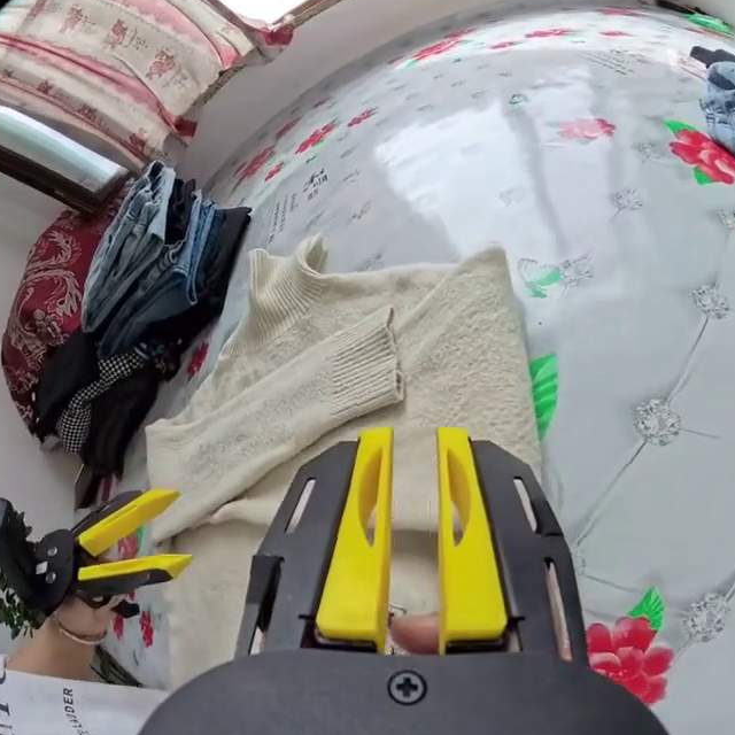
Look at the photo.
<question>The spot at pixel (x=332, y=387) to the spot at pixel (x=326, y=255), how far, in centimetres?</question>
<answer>Approximately 24.5 cm.</answer>
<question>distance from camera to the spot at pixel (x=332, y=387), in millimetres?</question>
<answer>Approximately 277 mm.</answer>
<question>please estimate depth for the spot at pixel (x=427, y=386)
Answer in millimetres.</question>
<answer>Approximately 232 mm.</answer>
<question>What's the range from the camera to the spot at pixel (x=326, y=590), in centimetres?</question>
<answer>Approximately 5.8 cm.</answer>
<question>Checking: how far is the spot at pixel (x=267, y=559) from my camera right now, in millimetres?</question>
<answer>Approximately 66 mm.</answer>
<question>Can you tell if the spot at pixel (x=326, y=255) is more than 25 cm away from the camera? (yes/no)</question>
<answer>Yes.</answer>
